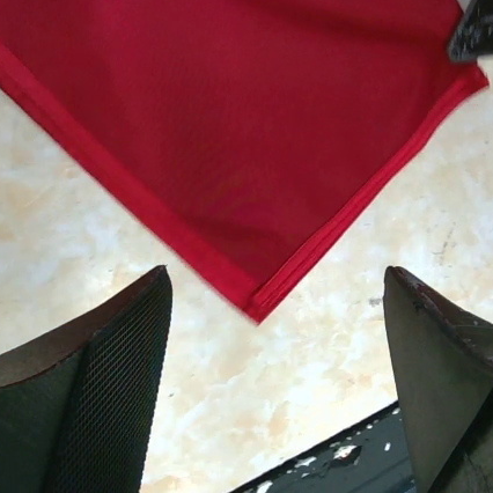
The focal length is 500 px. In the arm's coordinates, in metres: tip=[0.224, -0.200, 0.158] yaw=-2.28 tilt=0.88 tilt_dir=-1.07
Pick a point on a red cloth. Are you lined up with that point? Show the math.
Red cloth: at (223, 64)
Spot straight below the gripper: (177, 235)
Error right in the picture ≈ 0.026 m
Error up in the picture ≈ 0.094 m
Picture right, in the arm's axes = (cos(yaw), sin(yaw)) = (cos(-2.28), sin(-2.28)) = (-0.651, -0.759)
Picture up, in the arm's axes = (-sin(yaw), cos(yaw)) = (0.759, -0.651)
Move = error right × picture right + error up × picture up = 0.026 × (-0.651, -0.759) + 0.094 × (0.759, -0.651) = (0.054, -0.081) m
Target = tip + move = (0.224, -0.200) + (0.054, -0.081) = (0.278, -0.281) m
Length of the move = √(0.054² + (-0.081)²) = 0.097 m
Lined up (within 0.02 m)? 0.097 ≥ 0.02, so no
